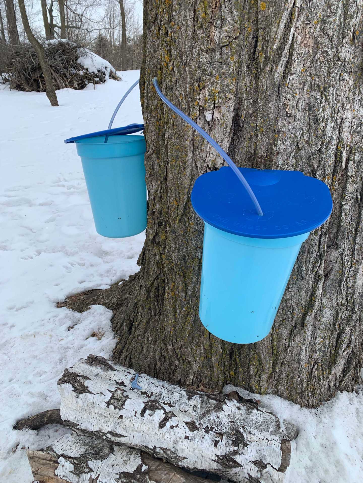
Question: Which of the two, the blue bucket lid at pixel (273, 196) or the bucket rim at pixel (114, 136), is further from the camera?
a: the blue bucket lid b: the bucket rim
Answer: b

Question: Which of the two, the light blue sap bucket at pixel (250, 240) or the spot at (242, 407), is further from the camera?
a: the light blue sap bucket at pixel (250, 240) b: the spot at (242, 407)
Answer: b

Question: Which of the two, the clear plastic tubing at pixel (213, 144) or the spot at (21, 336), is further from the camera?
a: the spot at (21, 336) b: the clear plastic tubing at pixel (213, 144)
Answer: a

